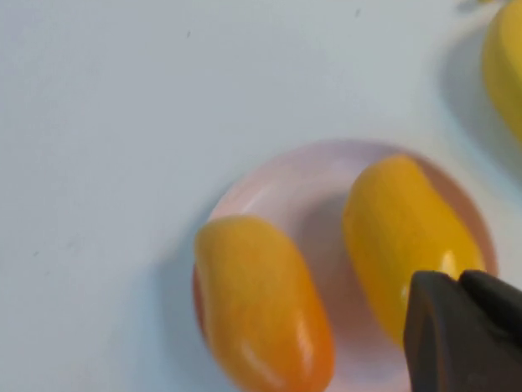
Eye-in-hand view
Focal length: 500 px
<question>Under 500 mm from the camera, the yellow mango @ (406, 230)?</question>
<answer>Yes</answer>
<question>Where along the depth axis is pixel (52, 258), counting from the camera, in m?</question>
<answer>0.385 m.</answer>
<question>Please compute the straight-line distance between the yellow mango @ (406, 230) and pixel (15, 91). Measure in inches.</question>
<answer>Around 16.1 in.</answer>
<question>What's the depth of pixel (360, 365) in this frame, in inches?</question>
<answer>Maybe 11.6 in.</answer>
